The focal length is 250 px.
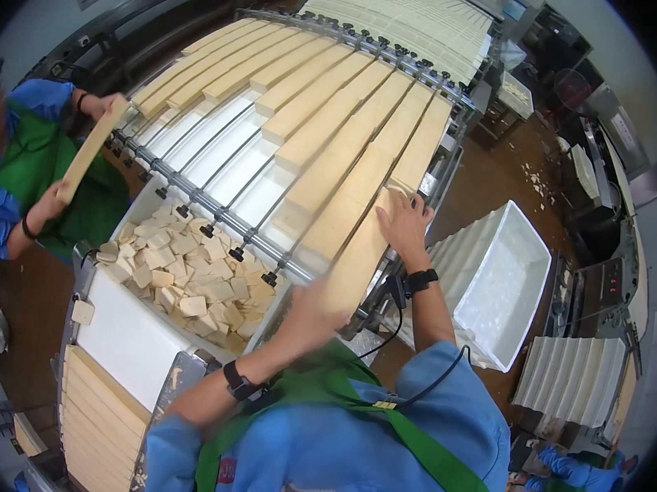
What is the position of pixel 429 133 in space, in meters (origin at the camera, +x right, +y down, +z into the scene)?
(0.314, -0.349, 0.681)

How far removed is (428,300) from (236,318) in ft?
1.932

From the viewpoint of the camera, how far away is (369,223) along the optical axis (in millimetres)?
561

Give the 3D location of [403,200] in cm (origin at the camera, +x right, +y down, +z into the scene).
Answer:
(17.0, -10.4, 55.3)

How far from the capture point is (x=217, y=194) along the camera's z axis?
59.6 centimetres

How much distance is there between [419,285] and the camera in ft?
1.507

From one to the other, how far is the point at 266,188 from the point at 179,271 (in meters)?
0.428

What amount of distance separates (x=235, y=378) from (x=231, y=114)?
721 mm

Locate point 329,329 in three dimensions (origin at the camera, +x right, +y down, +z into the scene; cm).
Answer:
(0.2, 12.3, 35.7)

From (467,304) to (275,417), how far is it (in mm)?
952

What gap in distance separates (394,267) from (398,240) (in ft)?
0.449

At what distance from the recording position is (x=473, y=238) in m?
1.097

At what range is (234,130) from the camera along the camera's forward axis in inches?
26.26

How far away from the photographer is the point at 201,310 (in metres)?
0.678

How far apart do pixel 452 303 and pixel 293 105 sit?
2.804 feet

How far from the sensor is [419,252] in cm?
48.7

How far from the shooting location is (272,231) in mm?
591

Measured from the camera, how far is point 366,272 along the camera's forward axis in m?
0.503
